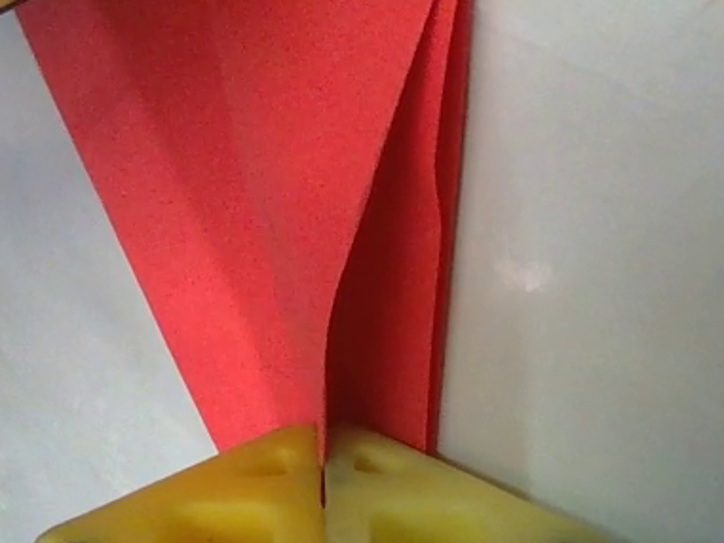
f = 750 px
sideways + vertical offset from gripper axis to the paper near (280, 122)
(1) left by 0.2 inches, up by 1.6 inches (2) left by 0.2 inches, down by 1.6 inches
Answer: 1
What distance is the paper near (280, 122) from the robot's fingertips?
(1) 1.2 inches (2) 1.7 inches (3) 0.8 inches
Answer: 2
